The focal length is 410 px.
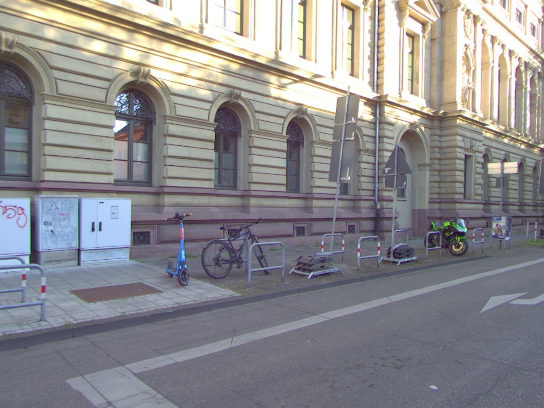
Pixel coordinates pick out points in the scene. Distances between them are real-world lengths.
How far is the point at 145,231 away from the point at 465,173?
16470mm

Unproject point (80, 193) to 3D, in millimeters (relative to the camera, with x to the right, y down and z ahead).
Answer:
(-4336, -224, 8972)

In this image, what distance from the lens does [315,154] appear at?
14914 mm

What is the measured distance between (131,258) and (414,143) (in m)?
15.3

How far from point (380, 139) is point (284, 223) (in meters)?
6.55

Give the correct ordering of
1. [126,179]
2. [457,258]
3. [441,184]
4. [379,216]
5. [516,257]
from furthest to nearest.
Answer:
[441,184] > [379,216] > [516,257] > [457,258] > [126,179]

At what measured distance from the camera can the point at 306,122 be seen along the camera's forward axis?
1484cm

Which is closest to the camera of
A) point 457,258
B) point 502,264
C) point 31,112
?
point 31,112

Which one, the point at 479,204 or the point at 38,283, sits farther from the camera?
the point at 479,204

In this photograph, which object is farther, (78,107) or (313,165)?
(313,165)

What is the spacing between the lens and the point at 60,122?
343 inches

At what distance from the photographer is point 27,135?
877cm

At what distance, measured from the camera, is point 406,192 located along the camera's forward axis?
2006 centimetres

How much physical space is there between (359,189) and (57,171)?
11726 mm

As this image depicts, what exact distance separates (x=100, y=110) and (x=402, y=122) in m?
13.3

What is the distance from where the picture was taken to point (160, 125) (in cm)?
1081

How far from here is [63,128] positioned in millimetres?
8769

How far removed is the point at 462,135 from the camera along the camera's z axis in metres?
20.4

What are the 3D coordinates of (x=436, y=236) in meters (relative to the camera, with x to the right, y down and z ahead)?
(5.28, 1.02, 13.75)

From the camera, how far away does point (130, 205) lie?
30.3 ft

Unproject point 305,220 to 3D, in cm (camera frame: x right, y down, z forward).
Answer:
(115, 55, 1438)

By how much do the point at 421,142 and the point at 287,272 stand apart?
1389 cm

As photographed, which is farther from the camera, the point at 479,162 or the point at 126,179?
the point at 479,162
